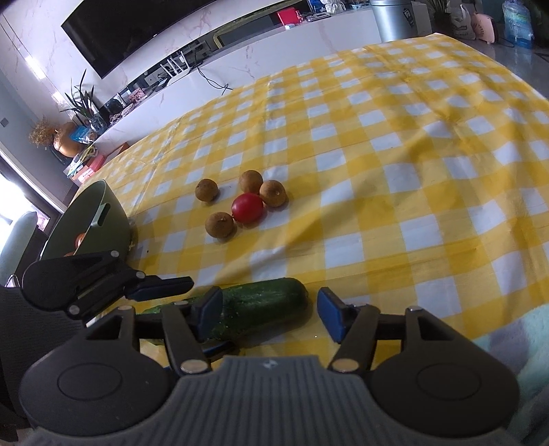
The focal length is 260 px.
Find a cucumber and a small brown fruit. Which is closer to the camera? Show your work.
Cucumber: pixel (252, 307), depth ≈ 16.4 cm
Small brown fruit: pixel (271, 191), depth ≈ 23.9 cm
Compare the depths: 16.4 < 23.9
Closer to the camera: cucumber
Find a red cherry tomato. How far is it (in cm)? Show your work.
Pixel: (246, 208)
Edge pixels: (231, 208), (263, 208)
Apparent size = 263 − 231 = 32 px
True size ≈ 3.0 cm
Distance = focal length × true size ÷ apparent size = 260 × 3.0 ÷ 32 = 24.4 cm
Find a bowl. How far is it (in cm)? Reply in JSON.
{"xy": [98, 220], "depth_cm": 23.9}
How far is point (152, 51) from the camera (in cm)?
145.5
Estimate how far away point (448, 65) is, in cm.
27.7
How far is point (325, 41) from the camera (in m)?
1.273
